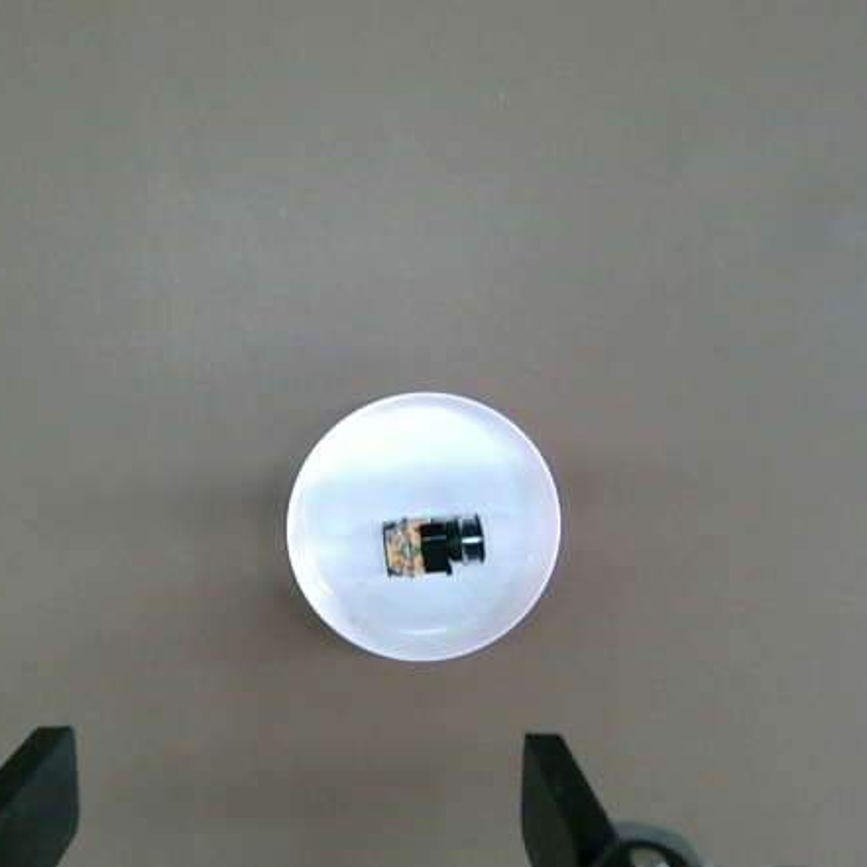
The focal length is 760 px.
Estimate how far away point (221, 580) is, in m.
0.534
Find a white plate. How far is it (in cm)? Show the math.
Pixel: (415, 453)
Endpoints: (288, 526), (561, 526)
Span in pixels = 561 - 288 = 273 px
True span ~ 18.5 cm
Distance = focal length * true span / span in pixels = 760 * 18.5 / 273 = 51.5 cm
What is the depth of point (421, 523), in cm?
50.5
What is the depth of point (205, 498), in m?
0.526
